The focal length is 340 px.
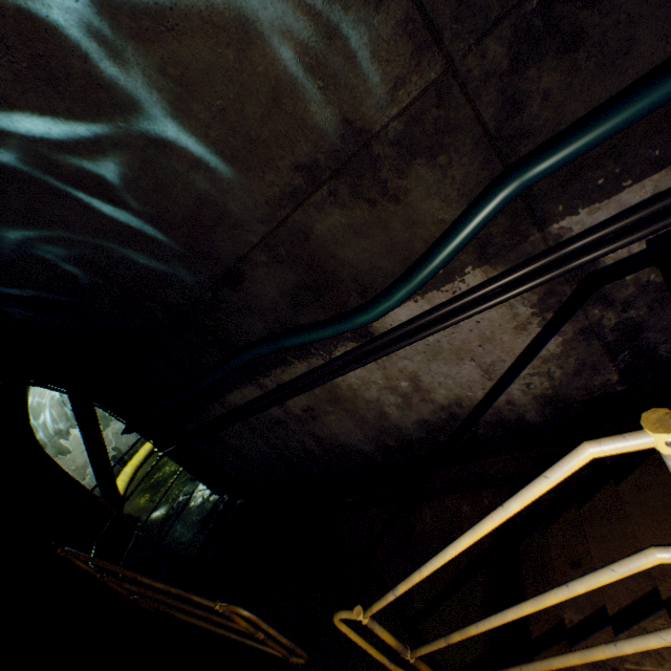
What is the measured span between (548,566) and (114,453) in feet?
45.9

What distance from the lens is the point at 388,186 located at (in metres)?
1.92

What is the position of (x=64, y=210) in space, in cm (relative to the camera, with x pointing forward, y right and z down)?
(206, -166, -77)

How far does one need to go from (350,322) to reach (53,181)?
1.93 m

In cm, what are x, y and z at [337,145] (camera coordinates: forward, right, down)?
(181, 1, -103)

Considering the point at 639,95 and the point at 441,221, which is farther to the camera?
the point at 441,221

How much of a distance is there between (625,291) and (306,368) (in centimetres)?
226

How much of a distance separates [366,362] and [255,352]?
947 millimetres

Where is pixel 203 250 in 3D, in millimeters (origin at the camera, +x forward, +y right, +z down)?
(2395, -939, -610)

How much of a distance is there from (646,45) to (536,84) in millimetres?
393

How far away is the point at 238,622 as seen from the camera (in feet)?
9.59

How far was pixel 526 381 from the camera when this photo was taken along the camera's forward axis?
2.44m

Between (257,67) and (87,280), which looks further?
(87,280)

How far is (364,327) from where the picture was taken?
257 cm

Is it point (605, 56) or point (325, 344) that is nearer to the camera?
point (605, 56)

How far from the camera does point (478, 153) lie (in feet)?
5.66

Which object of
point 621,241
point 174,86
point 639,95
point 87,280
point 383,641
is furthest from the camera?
point 383,641

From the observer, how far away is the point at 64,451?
1055cm

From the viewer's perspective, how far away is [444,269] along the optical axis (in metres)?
2.14

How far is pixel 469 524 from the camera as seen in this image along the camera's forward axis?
2900mm

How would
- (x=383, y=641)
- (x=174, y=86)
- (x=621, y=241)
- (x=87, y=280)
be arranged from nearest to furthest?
(x=174, y=86), (x=621, y=241), (x=87, y=280), (x=383, y=641)

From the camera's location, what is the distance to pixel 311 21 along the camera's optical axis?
1426 millimetres

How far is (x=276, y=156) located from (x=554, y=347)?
2.12m
